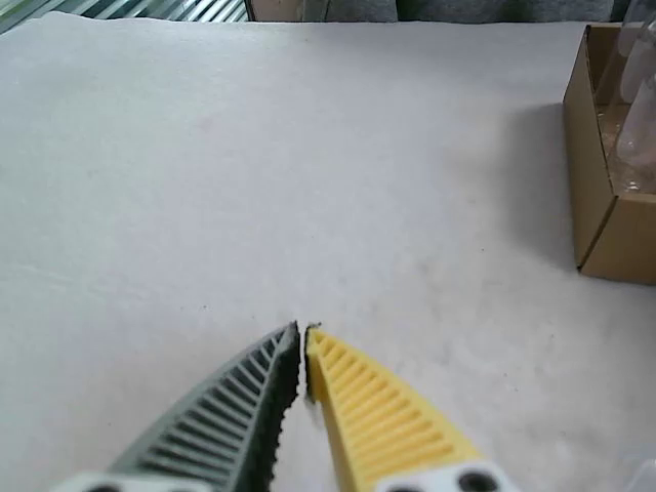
real distance the white table near (255, 154) to the surface at (523, 466) - 27.4 cm
depth reading for the surface at (574, 464) - 20.3 cm
the surface at (53, 234) / the surface at (301, 89) distance - 23.5 cm
the white table near (255, 154) distance to camera - 36.5 cm
the surface at (278, 247) depth from viewpoint - 30.0 cm
the surface at (53, 234) camera range - 33.5 cm
viewer distance to the surface at (331, 179) - 33.6 cm
lens-to-surface at (523, 466) distance - 20.6 cm
